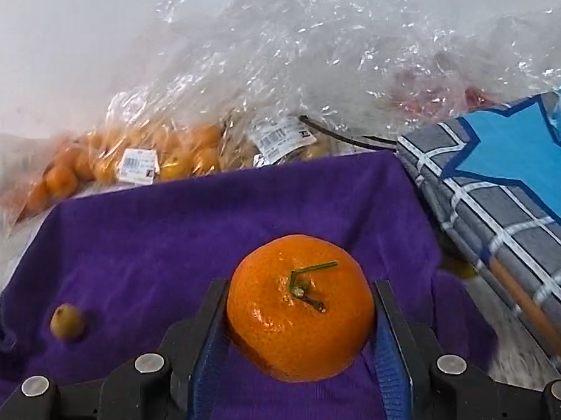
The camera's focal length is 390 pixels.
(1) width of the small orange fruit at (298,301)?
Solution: About 1.6 inches.
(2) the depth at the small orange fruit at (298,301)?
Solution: About 3.6 inches.
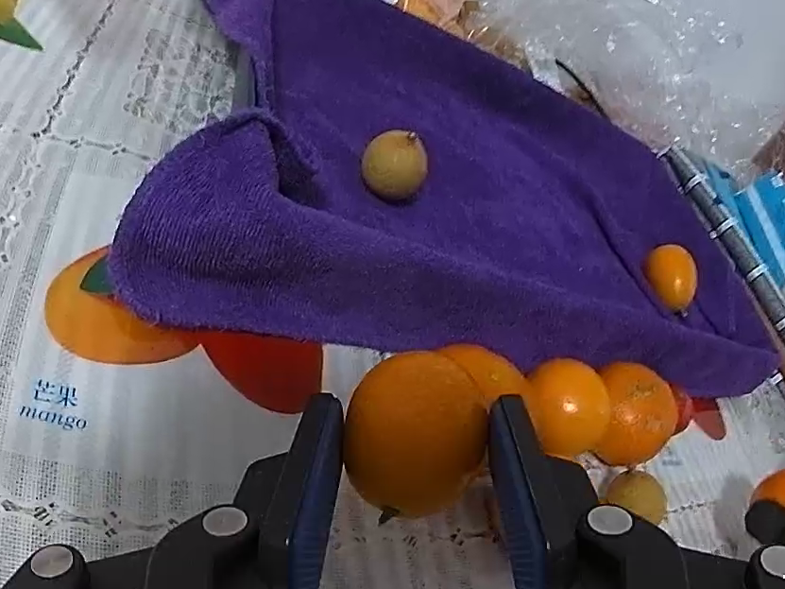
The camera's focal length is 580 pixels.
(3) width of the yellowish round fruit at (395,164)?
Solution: About 1.0 inches.
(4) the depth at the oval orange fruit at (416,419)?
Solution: About 4.3 inches.
